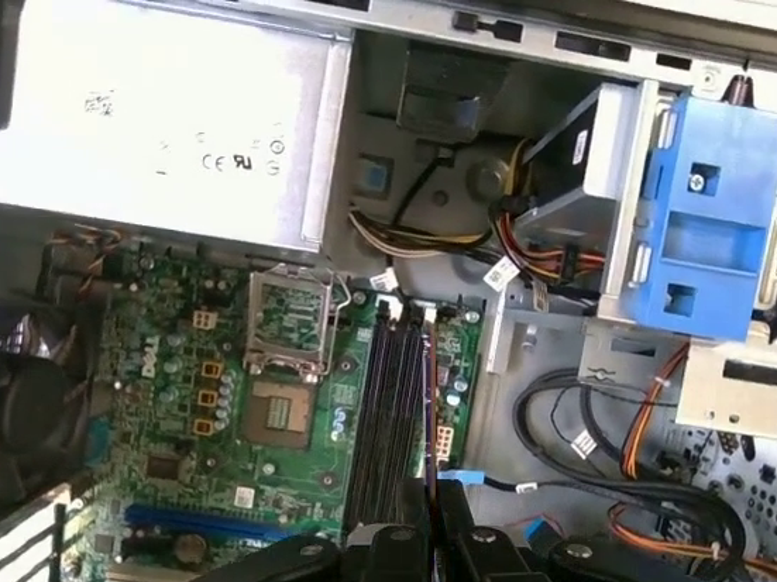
> Looking at the picture, what's the actual width of the blue drive bracket near [702, 233] (metres)?
0.044 m, roughly.
> For this image, determine the depth of the motherboard. Report lengths in metres.
It's about 0.349 m away.
> Need depth of the blue drive bracket near [702, 233] from the camera. Report lengths in metres.
The camera is 0.204 m from the blue drive bracket near [702, 233].
> Can you estimate how long the blue drive bracket near [702, 233] is (metres)?
0.081 m end to end.
